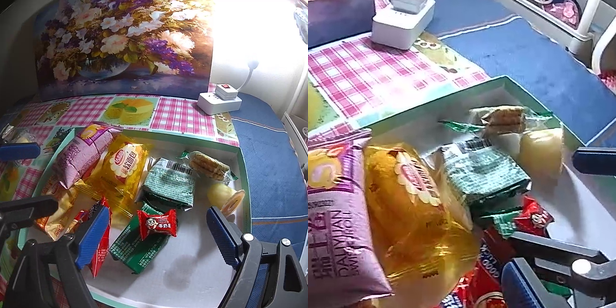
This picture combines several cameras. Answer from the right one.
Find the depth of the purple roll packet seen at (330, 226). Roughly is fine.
It's roughly 6 inches from the lens.
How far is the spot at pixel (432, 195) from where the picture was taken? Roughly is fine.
Looks like 8 inches.
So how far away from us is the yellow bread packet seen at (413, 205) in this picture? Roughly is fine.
Its depth is about 7 inches.
